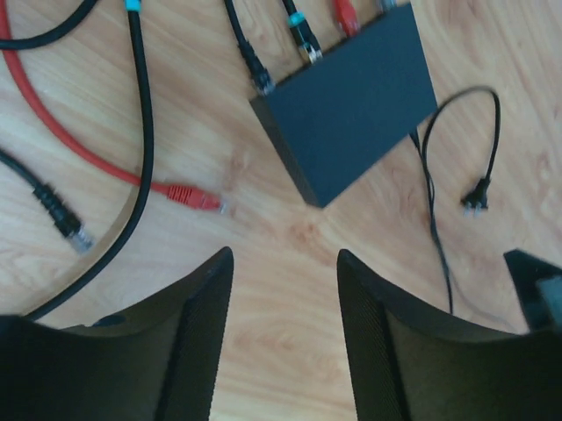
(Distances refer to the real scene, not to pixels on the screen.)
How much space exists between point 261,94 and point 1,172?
162 millimetres

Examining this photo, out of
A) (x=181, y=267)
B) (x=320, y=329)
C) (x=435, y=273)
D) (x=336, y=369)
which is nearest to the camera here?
(x=181, y=267)

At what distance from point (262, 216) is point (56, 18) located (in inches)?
7.02

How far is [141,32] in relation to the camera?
20.6 cm

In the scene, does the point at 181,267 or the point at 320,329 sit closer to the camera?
the point at 181,267

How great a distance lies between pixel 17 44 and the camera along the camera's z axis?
0.571ft

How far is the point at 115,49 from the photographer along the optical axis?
0.659ft

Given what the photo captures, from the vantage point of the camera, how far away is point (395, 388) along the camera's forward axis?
7.0 cm

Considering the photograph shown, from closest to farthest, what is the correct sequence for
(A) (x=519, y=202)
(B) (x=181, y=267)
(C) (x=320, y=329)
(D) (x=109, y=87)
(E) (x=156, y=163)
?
(D) (x=109, y=87)
(E) (x=156, y=163)
(B) (x=181, y=267)
(C) (x=320, y=329)
(A) (x=519, y=202)

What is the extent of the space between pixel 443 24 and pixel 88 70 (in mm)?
320

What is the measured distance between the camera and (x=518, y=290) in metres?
0.278

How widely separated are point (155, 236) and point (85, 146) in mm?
73

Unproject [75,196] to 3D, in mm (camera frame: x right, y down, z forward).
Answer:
(-129, -10, 208)

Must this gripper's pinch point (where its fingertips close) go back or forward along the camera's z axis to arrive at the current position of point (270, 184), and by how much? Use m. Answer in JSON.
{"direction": "forward", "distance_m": 0.127}

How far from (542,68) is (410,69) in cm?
28.0

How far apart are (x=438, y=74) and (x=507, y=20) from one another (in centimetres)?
12.6

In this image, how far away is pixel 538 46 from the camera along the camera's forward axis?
0.425 m

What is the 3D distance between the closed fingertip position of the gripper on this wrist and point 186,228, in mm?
123

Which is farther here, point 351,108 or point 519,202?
point 519,202

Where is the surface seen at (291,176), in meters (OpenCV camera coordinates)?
(0.003, -0.030, 0.284)

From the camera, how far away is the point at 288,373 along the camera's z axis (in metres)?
0.336

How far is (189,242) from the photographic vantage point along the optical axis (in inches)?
9.93

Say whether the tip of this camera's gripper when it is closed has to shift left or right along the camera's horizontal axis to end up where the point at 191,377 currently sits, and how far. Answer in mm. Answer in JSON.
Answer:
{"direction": "left", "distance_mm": 23}

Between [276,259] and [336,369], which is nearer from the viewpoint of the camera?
[276,259]

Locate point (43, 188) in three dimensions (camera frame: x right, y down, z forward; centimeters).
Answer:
(-14.0, -1.4, 19.4)

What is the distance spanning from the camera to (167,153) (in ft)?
0.754

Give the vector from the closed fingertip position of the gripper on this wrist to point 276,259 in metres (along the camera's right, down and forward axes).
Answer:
(-0.008, 0.019, 0.147)
